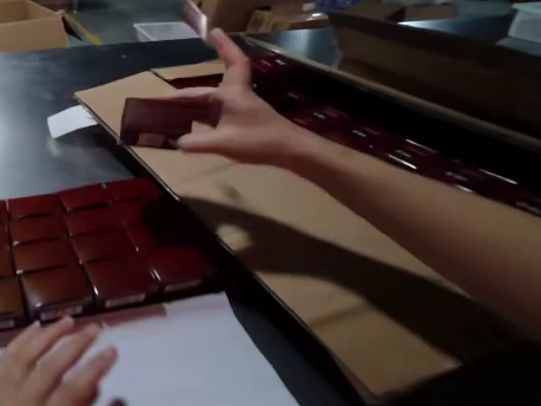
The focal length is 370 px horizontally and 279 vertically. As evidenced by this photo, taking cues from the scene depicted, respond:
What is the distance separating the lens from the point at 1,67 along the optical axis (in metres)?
0.736

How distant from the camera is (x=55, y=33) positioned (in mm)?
1695

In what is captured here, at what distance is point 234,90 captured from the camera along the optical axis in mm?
321

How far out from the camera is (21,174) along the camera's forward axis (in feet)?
1.659

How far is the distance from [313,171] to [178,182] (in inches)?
7.98

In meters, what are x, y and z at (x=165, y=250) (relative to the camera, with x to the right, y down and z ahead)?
(-0.096, 0.070, 0.419)

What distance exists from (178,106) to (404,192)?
0.171m

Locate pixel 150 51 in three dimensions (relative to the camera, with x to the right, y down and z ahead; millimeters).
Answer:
(-275, -572, 1035)

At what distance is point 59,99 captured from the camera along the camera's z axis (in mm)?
702

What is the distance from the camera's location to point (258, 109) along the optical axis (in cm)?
32.5

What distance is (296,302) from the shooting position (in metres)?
0.427

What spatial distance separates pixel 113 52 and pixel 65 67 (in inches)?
7.27

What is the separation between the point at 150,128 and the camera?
0.334 m

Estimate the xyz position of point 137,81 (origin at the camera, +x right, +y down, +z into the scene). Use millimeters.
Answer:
(-199, -288, 656)

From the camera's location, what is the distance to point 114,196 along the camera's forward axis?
451 millimetres

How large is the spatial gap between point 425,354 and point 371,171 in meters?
0.198
